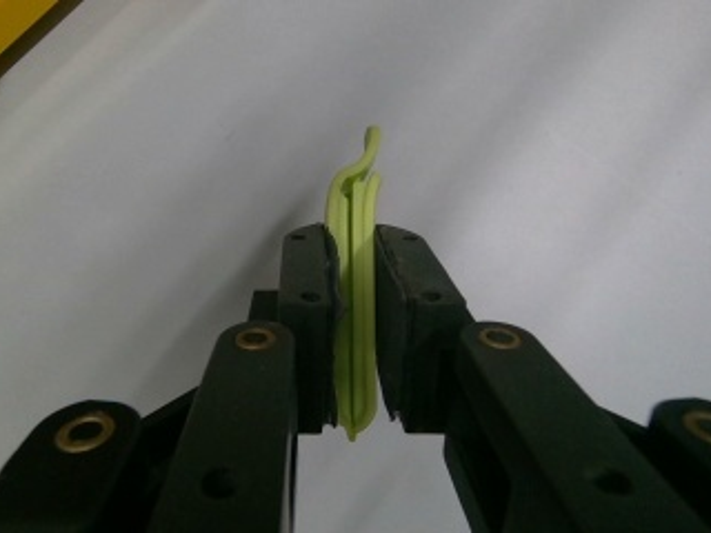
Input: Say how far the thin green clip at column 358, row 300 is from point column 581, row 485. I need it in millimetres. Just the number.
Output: 57
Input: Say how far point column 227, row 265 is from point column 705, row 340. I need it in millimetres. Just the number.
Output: 142
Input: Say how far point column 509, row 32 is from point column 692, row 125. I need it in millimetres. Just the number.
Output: 66
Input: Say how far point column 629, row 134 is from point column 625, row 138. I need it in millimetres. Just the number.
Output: 2
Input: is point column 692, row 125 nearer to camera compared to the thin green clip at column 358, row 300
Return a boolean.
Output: False
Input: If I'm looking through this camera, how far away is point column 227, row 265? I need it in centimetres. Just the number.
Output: 14.3
